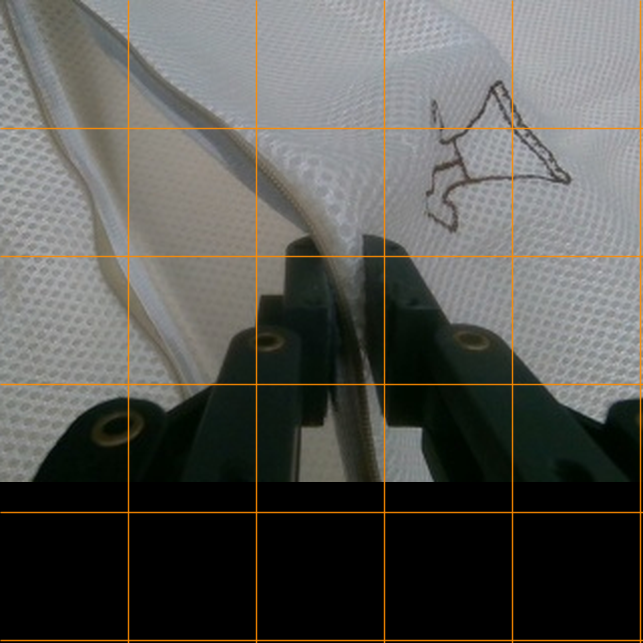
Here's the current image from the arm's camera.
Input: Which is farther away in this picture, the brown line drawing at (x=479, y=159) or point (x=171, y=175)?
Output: The brown line drawing at (x=479, y=159).
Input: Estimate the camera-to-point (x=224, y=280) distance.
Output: Roughly 16.9 cm.
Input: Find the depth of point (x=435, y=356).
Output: Roughly 6.9 cm.
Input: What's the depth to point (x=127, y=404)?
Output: Roughly 5.9 cm.
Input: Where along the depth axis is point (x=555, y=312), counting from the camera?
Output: Roughly 19.0 cm.
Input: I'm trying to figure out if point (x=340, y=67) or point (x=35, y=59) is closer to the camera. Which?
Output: Point (x=35, y=59).
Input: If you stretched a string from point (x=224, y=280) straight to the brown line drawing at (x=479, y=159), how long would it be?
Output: Roughly 13.1 cm.
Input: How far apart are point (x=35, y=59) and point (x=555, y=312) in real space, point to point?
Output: Roughly 24.3 cm.
